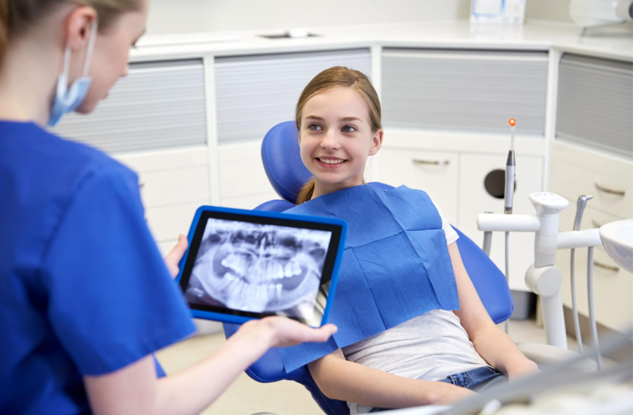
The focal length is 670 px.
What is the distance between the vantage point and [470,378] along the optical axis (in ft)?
3.84

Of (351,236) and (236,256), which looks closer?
(236,256)

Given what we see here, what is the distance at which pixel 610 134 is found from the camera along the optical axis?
219 cm

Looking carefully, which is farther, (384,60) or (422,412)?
(384,60)

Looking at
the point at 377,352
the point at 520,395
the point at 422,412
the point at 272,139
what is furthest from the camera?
the point at 272,139

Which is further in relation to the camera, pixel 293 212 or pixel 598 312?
pixel 598 312

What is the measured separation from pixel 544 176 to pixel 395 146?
57 centimetres

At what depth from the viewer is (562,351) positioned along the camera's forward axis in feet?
4.31

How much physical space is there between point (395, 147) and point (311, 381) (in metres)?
1.52

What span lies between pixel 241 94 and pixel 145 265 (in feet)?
6.06

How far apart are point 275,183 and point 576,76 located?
129 centimetres

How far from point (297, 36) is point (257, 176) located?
596 millimetres

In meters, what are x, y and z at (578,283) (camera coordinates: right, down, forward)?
(0.93, 0.27, 2.39)

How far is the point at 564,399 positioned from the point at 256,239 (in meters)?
0.56

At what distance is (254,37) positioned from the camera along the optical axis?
2.65 metres

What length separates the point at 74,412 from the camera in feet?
2.28

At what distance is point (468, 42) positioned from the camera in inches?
96.3

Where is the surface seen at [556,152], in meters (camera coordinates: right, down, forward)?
(0.86, -0.20, 2.41)

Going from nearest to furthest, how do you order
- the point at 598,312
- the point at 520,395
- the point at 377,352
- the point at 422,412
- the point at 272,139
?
the point at 520,395
the point at 422,412
the point at 377,352
the point at 272,139
the point at 598,312

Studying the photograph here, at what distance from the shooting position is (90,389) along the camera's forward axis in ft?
2.16

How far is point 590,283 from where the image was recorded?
1.50 m

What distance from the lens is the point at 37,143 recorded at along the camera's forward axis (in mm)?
624

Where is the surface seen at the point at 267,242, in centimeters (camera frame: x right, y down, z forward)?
(-7, 5, 98)
